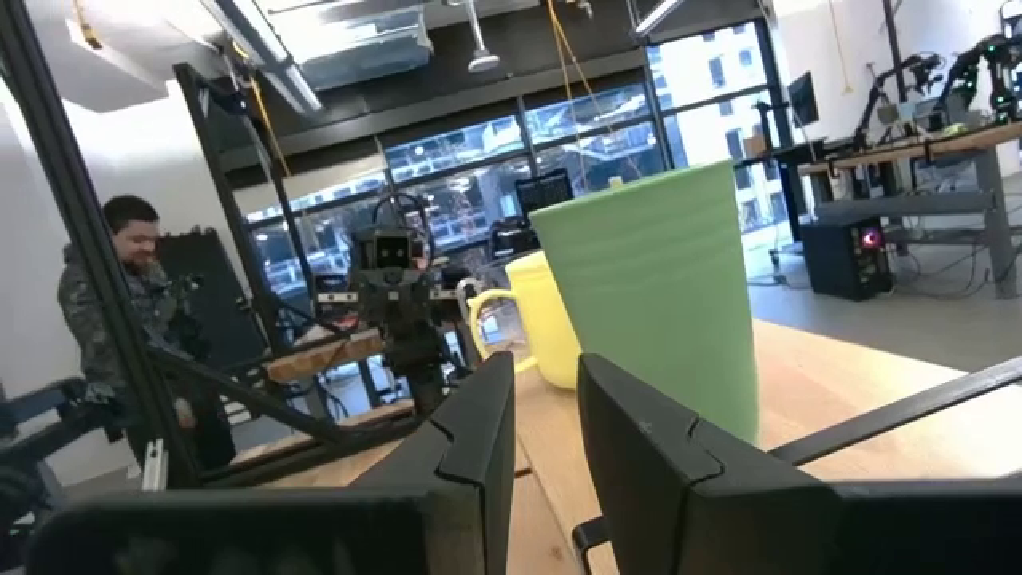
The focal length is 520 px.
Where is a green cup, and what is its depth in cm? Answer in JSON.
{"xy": [641, 240], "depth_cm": 18.3}
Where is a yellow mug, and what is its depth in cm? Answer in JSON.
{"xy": [554, 348], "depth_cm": 33.3}
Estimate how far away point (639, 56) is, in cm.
461.9
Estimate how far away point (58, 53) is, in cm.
302.5
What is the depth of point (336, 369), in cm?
168.3
